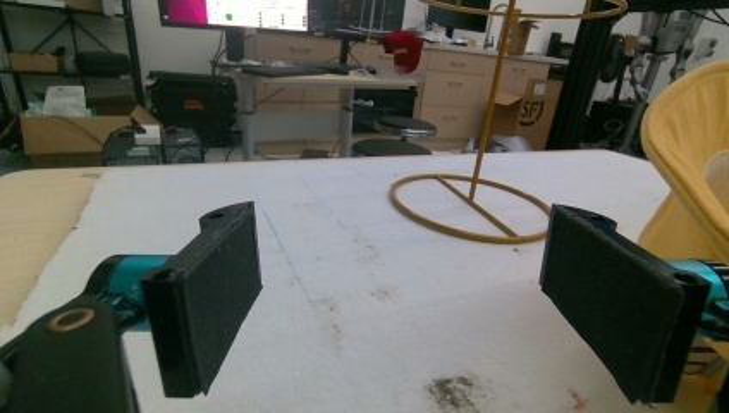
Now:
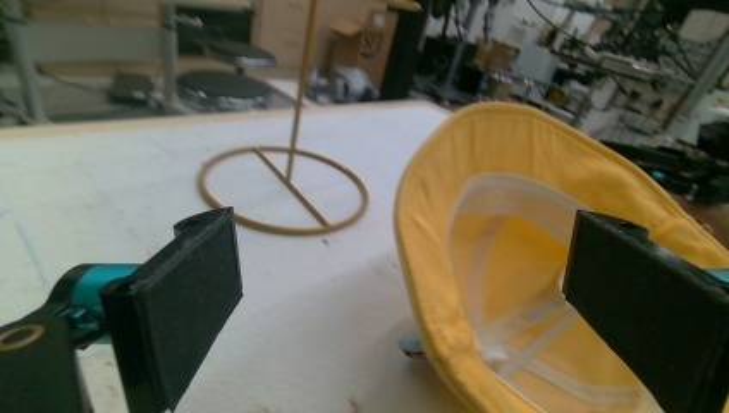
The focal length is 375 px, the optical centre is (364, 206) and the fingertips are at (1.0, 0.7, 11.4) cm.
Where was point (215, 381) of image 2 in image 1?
[421, 341]
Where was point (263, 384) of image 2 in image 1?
[469, 354]
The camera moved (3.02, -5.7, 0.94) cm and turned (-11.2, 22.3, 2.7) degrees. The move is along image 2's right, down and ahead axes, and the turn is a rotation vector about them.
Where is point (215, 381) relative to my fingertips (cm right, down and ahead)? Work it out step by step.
Match in image 1: (421, 341)
Lens distortion: small
With the camera's turn undone = (421, 341) rotated by (11.2, -22.3, -2.7) degrees = (278, 264)
Shift in y = 264 - 381 = -117 px
Pixels from centre = 264 - 206 = 58 px
Depth = (focal length × move down - pixels from centre × move ahead) / shift = (375 × (-5.7) - 58 × 0.94) / (-117) = (-2137.5 - 54.52) / (-117) = -2192.02 / (-117) = 18.7 cm
Right of the camera = (x - centre x) × depth / focal length = (215 - 364) × 18.7 / 375 = -7.4 cm
Down from the camera = (y - centre y) × depth / focal length = (381 - 206) × 18.7 / 375 = 8.7 cm
Offset = (right, down, depth) - fingertips = (-7.4, 8.7, 18.7) - (1.0, 0.7, 11.4) = (-8.4, 8.0, 7.3) cm
If I closed now, would that point be between the fingertips? no
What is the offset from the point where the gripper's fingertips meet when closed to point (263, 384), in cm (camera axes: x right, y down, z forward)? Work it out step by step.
Match in image 1: (469, 354)
Lens distortion: small
With the camera's turn undone = (469, 354) rotated by (11.2, -22.3, -2.7) degrees = (323, 269)
Shift in y = 269 - 384 = -115 px
Pixels from centre = 269 - 206 = 63 px
Depth = (focal length × move down - pixels from centre × move ahead) / shift = (375 × (-5.7) - 63 × 0.94) / (-115) = (-2137.5 - 59.22) / (-115) = -2196.72 / (-115) = 19.1 cm
Right of the camera = (x - centre x) × depth / focal length = (263 - 364) × 19.1 / 375 = -5.1 cm
Down from the camera = (y - centre y) × depth / focal length = (384 - 206) × 19.1 / 375 = 9.1 cm
Offset = (right, down, depth) - fingertips = (-5.1, 9.1, 19.1) - (1.0, 0.7, 11.4) = (-6.1, 8.4, 7.7) cm
If I closed now, would that point be between the fingertips? no
